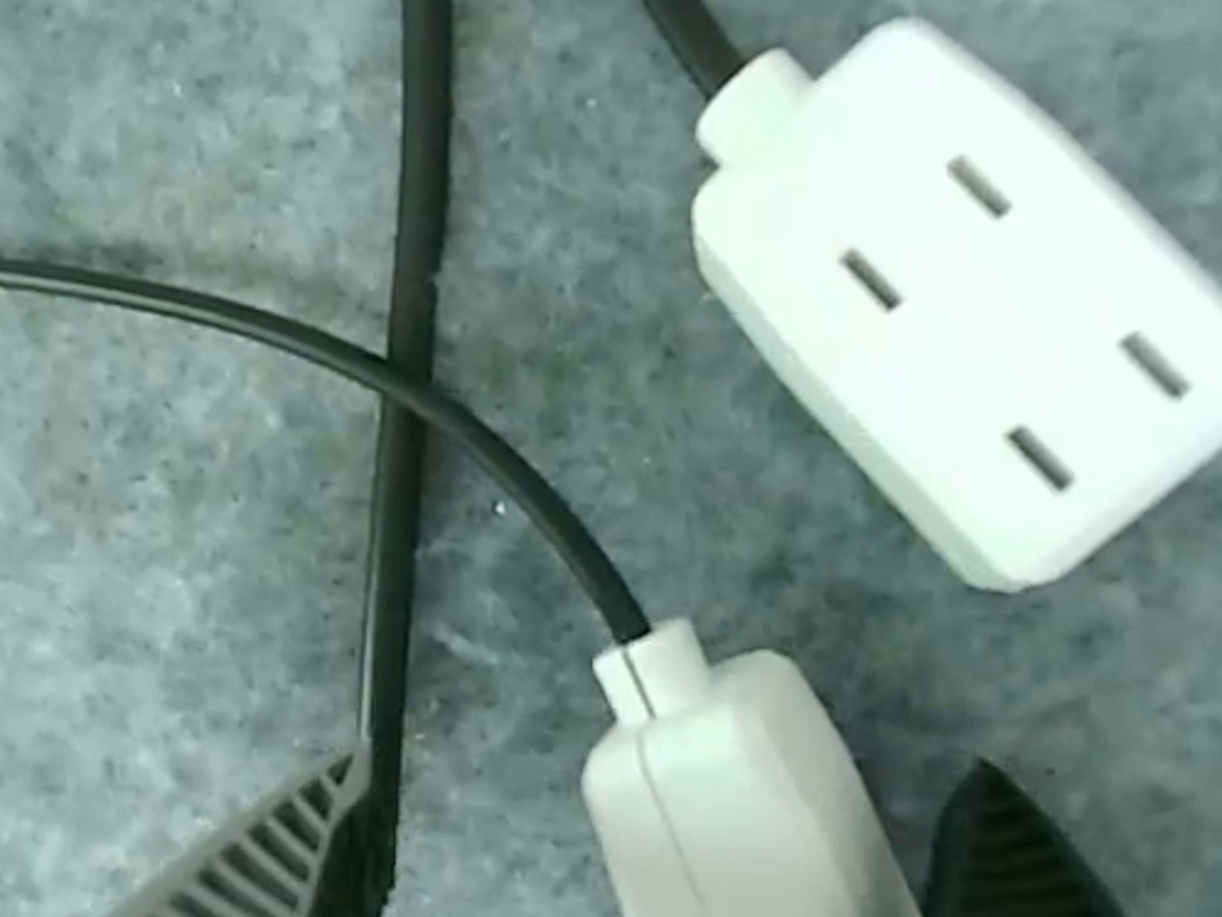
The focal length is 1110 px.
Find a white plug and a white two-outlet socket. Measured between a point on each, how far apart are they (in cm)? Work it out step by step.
White plug: pixel (733, 886), depth ≈ 10.1 cm
White two-outlet socket: pixel (979, 298), depth ≈ 9.8 cm
Offset in the image plane ≈ 5.7 cm
Depth offset = 10.1 − 9.8 = 0.3 cm
Total distance = √(offset in the image plane² + depth offset²) = √(5.7² + 0.3²) = 5.7 cm
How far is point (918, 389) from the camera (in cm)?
10.0
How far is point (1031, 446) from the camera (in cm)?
9.8
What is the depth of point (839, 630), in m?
0.124
